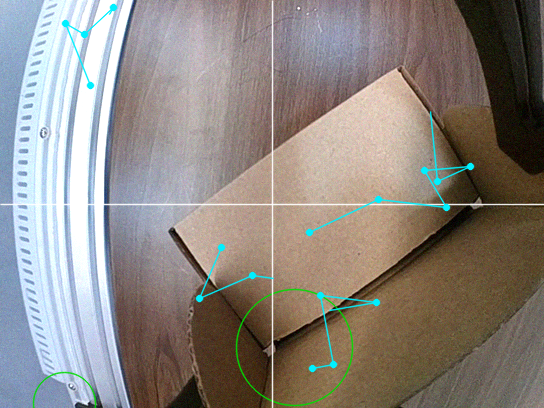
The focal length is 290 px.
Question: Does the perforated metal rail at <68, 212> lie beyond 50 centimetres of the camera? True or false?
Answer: false

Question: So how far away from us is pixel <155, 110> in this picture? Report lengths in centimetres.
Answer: Looking through the camera, pixel <155, 110> is about 19.9 centimetres away.

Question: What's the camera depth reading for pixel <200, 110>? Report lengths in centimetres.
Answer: The photo places pixel <200, 110> at a depth of 19.8 centimetres.

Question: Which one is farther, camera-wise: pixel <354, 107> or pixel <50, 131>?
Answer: Checking pixel <354, 107> against pixel <50, 131>, the farther from the camera turns out to be pixel <50, 131>.

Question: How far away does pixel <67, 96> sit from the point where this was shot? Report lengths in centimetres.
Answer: Pixel <67, 96> is at a depth of 19.8 centimetres.

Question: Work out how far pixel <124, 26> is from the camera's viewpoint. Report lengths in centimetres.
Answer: The camera's distance to pixel <124, 26> comes out to 19.3 centimetres.

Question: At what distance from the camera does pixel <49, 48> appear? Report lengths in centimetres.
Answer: The scene depth at pixel <49, 48> is 19.3 centimetres.

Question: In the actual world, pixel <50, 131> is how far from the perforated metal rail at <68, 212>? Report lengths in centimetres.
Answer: As the crow flies, pixel <50, 131> to the perforated metal rail at <68, 212> is 7.7 centimetres.

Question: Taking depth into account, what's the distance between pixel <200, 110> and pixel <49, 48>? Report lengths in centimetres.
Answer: As the crow flies, pixel <200, 110> to pixel <49, 48> is 18.5 centimetres.

